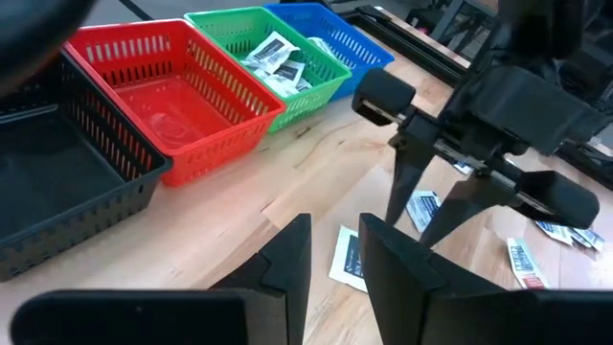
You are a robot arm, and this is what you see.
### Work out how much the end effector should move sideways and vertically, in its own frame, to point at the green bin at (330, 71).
Right by 1.4 centimeters, up by 4.6 centimeters.

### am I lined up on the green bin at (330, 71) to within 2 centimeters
No.

